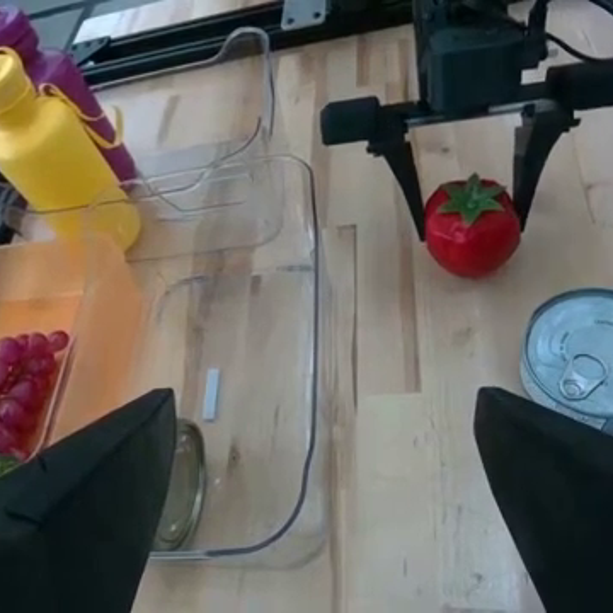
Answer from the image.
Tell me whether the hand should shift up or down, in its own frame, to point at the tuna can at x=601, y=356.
down

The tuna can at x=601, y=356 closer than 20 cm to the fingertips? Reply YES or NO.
NO

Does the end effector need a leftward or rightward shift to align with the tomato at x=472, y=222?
right

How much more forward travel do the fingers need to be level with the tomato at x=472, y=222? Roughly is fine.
0.26 m

